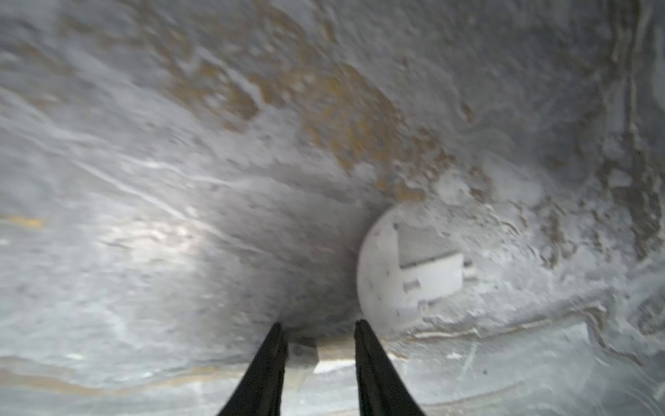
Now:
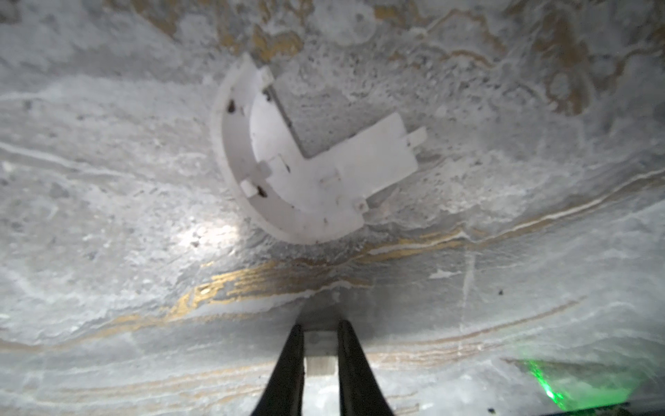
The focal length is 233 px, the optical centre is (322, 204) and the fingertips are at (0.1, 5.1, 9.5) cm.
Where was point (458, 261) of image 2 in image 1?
[466, 348]
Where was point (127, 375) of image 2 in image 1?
out of view
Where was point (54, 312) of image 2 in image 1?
[134, 358]
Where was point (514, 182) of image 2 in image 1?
[511, 302]
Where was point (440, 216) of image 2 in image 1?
[465, 317]
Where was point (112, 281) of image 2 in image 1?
[209, 335]
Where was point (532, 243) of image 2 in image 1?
[510, 341]
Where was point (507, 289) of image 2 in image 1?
[488, 370]
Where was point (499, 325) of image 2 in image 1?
[477, 395]
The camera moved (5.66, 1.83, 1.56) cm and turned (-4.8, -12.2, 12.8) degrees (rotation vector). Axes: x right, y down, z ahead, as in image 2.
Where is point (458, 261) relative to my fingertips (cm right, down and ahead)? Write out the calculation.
In image 1: (466, 348)
Lens distortion: small
With the camera's turn undone = (466, 348) rotated by (4.8, 12.2, -12.8) degrees = (570, 301)
Parallax in x = 570 - 458 = 112 px
Pixels from centre = 570 - 322 = 248 px
Depth = (focal length * move right - pixels from centre * move ahead) / parallax = (233 * 5.66 - 248 * 1.56) / 112 = (1318.78 - 386.88) / 112 = 931.9 / 112 = 8.3 cm
Right of the camera = (x - centre x) * depth / focal length = (458 - 322) * 8.3 / 233 = 4.8 cm
Down from the camera = (y - centre y) * depth / focal length = (261 - 204) * 8.3 / 233 = 2.0 cm
Offset = (right, down, depth) - fingertips = (4.8, 2.0, 8.3) - (0.1, 5.1, 9.5) = (4.7, -3.1, -1.2) cm
Is that point where the fingertips would close? no
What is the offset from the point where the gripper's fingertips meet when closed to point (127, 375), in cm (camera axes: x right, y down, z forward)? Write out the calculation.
In image 1: out of view, so can't triangulate
Estimated depth ~ 9.1 cm
Right of the camera ~ -7.6 cm
Down from the camera ~ 6.3 cm
Offset = (right, down, depth) - fingertips = (-7.6, 6.3, 9.1) - (0.1, 5.1, 9.5) = (-7.7, 1.2, -0.4) cm
Is that point where the fingertips would close? no
